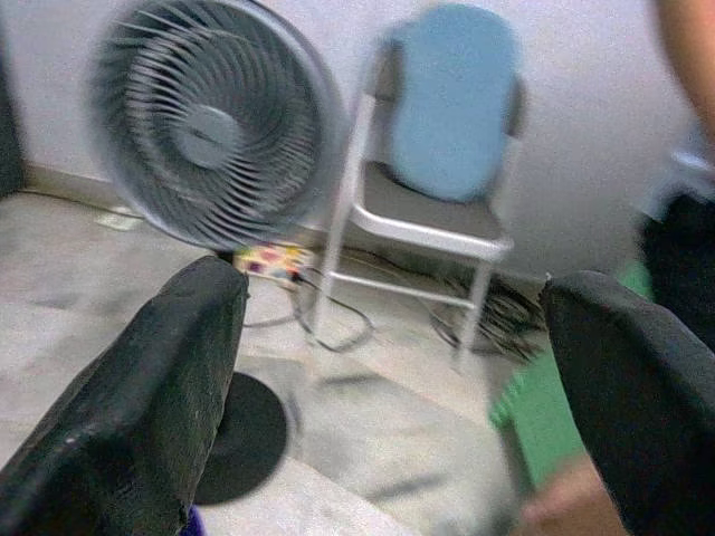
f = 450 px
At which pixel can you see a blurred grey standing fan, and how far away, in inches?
(207,133), 17.9 inches
